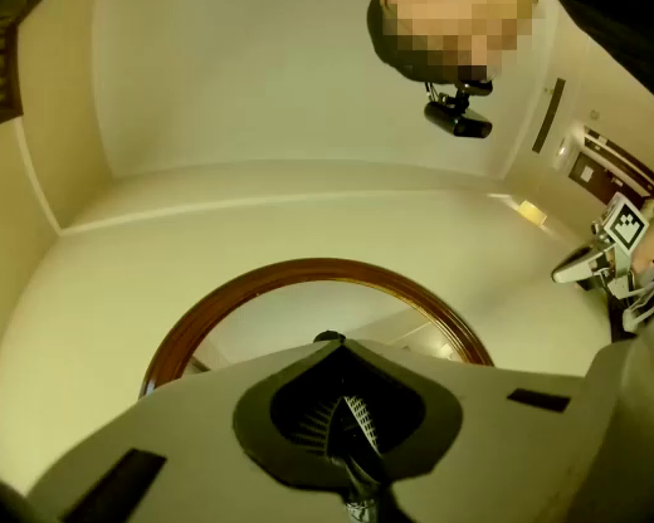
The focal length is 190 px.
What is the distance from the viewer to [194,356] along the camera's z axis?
35.8 cm

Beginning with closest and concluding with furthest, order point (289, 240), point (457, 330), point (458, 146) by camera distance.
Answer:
1. point (457, 330)
2. point (289, 240)
3. point (458, 146)

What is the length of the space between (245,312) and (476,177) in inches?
76.79

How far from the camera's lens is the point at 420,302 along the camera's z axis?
19.70 inches

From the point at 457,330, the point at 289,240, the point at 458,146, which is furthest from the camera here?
the point at 458,146

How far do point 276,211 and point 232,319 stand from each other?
16.84 inches

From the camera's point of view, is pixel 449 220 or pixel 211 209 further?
pixel 449 220

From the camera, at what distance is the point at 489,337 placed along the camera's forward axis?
1.415 feet

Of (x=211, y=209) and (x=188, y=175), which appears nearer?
(x=211, y=209)

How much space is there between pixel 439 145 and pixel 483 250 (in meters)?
0.809

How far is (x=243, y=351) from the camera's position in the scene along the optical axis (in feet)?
1.288

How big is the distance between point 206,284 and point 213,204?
0.369 metres

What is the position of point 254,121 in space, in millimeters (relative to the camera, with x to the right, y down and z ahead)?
(-344, -637, 717)

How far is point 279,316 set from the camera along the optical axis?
0.458m

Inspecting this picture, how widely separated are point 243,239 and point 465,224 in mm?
1033

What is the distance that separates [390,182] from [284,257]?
722mm

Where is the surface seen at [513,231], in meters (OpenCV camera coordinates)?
(1.178, -0.164, 0.881)

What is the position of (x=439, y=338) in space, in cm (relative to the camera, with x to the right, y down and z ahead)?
(29.1, 20.9, 43.8)

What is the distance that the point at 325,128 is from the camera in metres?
0.823

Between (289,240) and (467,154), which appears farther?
(467,154)

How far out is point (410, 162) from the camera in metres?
1.083

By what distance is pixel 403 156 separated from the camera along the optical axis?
1.037 meters

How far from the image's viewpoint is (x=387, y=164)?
105.6 cm
